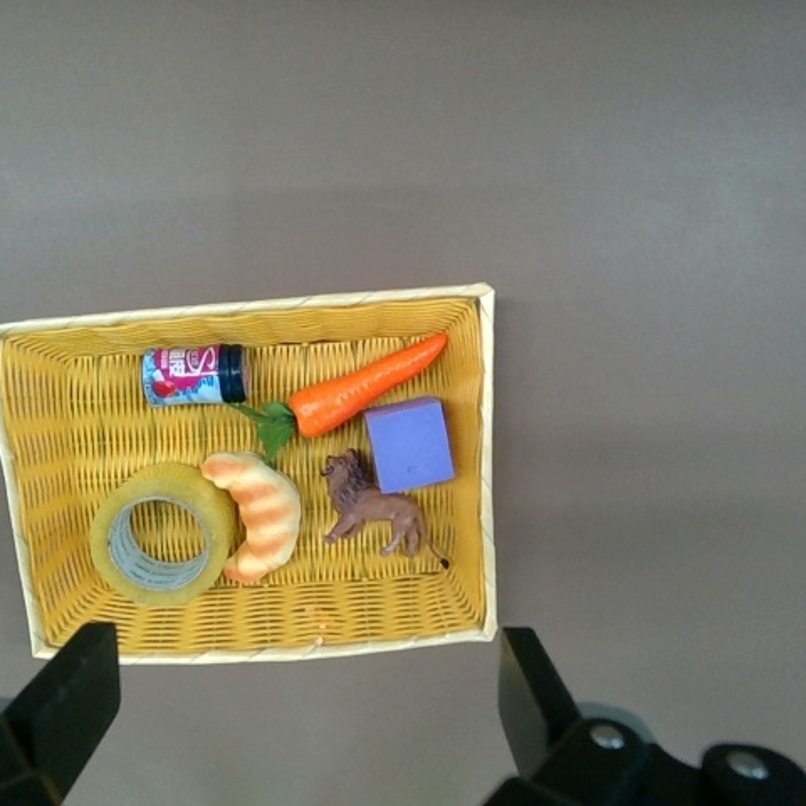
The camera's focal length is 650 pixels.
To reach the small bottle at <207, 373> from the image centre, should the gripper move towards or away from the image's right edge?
Away from
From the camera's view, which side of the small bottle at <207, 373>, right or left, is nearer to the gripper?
Right
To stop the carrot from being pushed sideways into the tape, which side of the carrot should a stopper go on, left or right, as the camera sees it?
Left
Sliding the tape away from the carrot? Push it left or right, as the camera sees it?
Left
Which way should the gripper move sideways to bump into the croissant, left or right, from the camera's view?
Left
